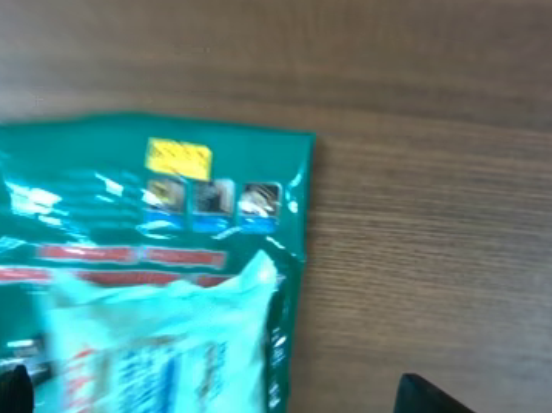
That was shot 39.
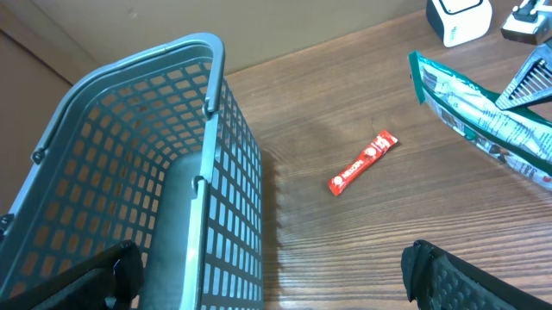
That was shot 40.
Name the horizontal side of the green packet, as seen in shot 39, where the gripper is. right
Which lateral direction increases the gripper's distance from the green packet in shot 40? left
